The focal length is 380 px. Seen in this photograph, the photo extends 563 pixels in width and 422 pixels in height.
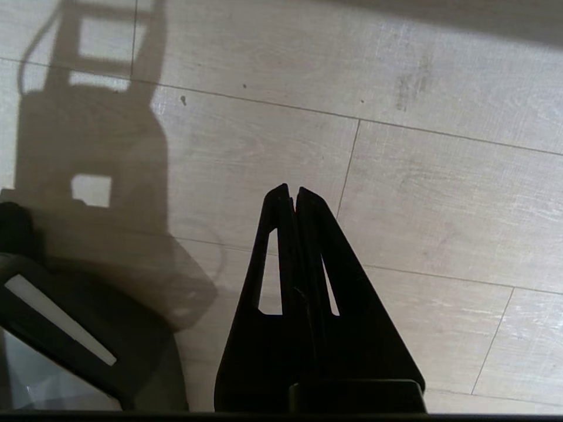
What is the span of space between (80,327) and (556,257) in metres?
0.625

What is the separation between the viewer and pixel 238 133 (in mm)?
481

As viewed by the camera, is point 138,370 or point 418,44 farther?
point 418,44

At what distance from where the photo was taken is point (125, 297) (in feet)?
1.748

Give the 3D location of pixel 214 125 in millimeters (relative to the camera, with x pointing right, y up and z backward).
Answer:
(-86, 109, -475)

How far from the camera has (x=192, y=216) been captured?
510mm

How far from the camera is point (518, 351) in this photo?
0.609 metres

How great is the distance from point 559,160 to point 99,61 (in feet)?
1.987

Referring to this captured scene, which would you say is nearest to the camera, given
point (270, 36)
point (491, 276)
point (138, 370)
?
point (138, 370)

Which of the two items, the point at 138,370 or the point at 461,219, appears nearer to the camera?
the point at 138,370

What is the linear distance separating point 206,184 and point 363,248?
9.28 inches

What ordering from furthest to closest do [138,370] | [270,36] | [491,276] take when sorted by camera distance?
1. [491,276]
2. [270,36]
3. [138,370]

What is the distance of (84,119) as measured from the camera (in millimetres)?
462

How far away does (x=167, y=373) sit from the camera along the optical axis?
1.461 ft

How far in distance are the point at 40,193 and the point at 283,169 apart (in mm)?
326

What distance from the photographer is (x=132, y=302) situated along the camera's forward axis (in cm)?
53.7

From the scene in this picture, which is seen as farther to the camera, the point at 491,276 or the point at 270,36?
the point at 491,276

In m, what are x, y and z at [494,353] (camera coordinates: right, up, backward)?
(0.335, -0.225, -0.607)

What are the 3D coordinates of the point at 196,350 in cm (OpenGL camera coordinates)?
(-13.2, -21.4, -57.2)

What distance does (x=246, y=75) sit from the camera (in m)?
0.460

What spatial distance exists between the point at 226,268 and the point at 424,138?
0.320 meters

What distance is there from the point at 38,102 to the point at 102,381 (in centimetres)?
34.8

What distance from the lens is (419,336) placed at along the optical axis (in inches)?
23.15
